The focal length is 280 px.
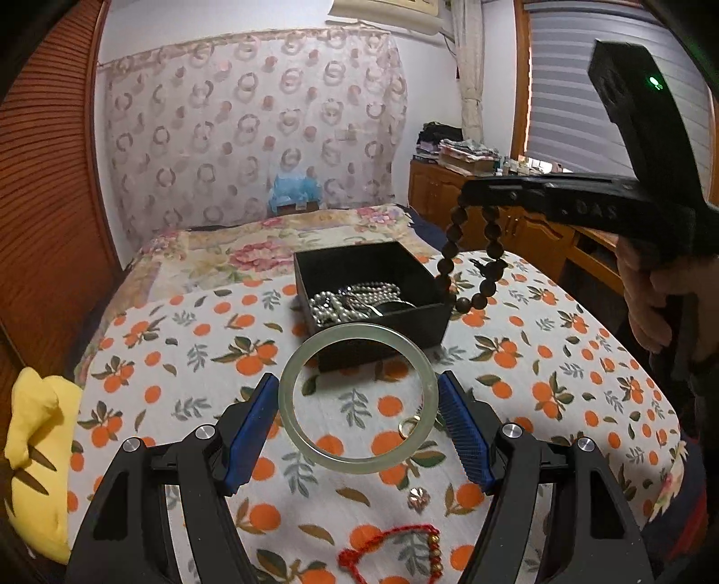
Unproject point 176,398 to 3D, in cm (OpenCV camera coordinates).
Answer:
(-16.4, 8.3, 20.0)

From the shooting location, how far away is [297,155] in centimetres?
179.5

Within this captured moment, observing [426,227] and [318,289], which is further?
[426,227]

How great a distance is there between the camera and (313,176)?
1.93m

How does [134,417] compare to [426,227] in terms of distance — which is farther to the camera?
[426,227]

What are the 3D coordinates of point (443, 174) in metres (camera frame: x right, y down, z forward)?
(0.617, -0.960, 1.785)

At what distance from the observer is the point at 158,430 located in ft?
0.56

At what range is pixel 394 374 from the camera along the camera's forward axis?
0.24 meters

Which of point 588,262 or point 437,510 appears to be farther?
point 588,262

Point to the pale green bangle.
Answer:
(358,398)

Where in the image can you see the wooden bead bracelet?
(468,265)

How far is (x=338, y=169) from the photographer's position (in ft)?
6.37

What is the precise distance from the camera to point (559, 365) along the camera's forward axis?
0.25 meters

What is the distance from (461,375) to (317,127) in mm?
2053

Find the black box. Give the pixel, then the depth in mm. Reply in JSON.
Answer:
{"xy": [432, 321], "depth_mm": 244}

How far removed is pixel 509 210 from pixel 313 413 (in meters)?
1.57

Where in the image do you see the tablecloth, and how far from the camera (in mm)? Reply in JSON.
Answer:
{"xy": [562, 360], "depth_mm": 256}

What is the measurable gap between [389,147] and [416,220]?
958 millimetres

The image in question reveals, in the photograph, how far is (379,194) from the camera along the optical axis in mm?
2122

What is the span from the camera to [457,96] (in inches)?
70.54

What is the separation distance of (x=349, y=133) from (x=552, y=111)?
1515 mm
